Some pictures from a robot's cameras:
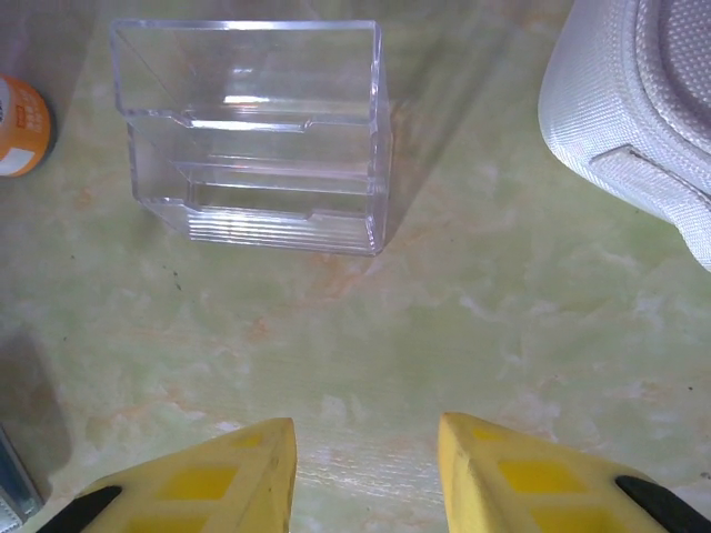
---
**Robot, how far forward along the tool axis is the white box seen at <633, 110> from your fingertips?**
The fingertips would draw level with the white box seen at <633, 110> after a forward move of 5.4 centimetres.

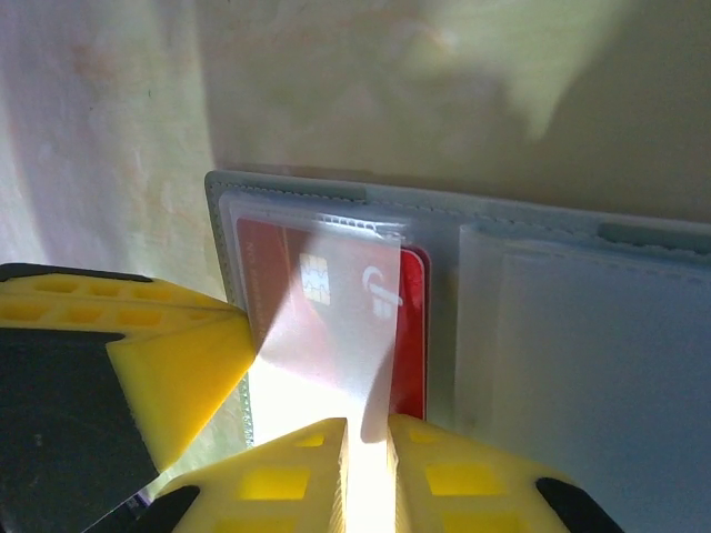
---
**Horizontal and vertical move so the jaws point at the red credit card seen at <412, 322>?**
Aligning the claw with the red credit card seen at <412, 322> in the end effector's frame takes 0.8 centimetres to the right and 2.9 centimetres up.

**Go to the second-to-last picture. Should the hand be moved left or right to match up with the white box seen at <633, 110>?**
Horizontally, the white box seen at <633, 110> is offset from the gripper to the right.

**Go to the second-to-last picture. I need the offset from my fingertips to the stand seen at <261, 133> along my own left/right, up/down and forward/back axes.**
In the end effector's own frame, reaching the stand seen at <261, 133> takes a move of 5.1 centimetres to the left, 4.2 centimetres up and 15.8 centimetres forward.

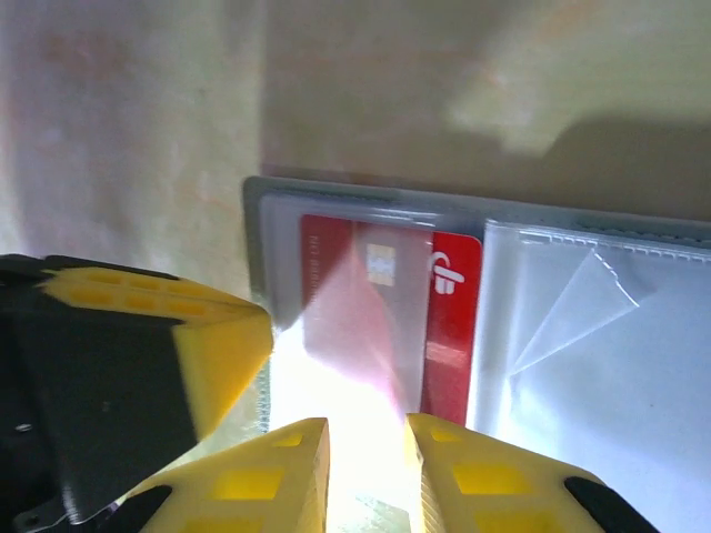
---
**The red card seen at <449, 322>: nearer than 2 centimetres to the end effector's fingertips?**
nope

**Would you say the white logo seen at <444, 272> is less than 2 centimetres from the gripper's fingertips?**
nope

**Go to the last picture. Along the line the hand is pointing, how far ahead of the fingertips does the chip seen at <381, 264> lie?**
Counting only the direction the gripper points, the chip seen at <381, 264> is ahead of the jaw tips by 3.5 centimetres.

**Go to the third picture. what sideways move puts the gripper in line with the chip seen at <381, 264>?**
The lateral move that lines the hand up with the chip seen at <381, 264> is 0.4 centimetres to the right.

